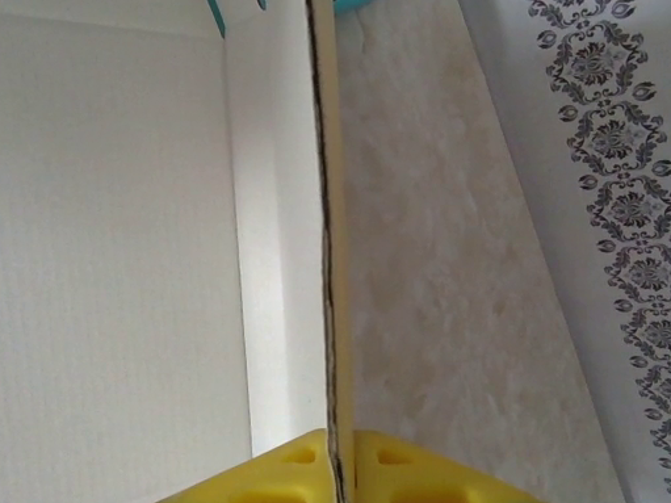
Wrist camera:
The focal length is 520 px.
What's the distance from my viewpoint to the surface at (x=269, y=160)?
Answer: The camera is 8.1 inches from the surface at (x=269, y=160).
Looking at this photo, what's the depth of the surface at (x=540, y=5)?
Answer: Close to 15.4 inches.
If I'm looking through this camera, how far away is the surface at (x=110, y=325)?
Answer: About 8.0 inches from the camera.
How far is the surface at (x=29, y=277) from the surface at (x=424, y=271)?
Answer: roughly 9.4 inches
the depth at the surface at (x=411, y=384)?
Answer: That's 13.3 inches.
